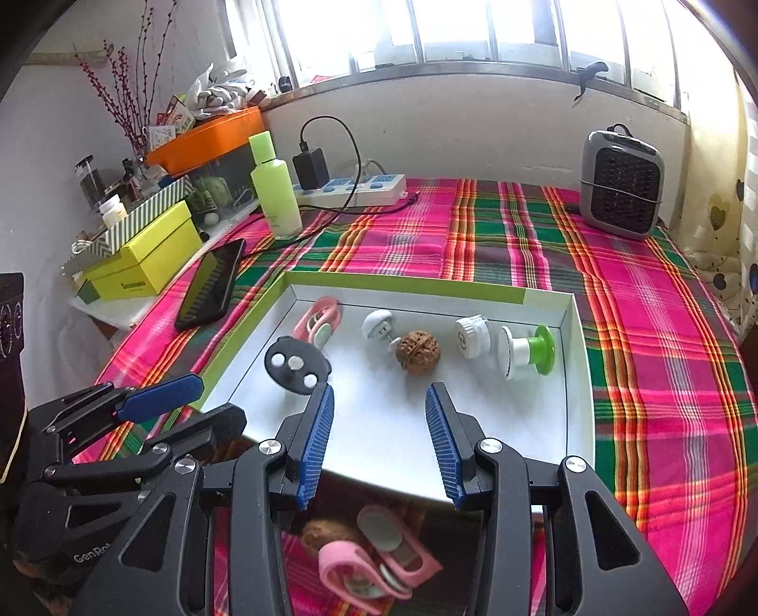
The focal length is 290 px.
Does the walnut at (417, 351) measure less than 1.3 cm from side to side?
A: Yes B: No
B
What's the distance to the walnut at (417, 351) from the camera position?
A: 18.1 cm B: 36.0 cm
A
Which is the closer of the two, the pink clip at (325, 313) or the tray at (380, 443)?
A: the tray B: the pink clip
A
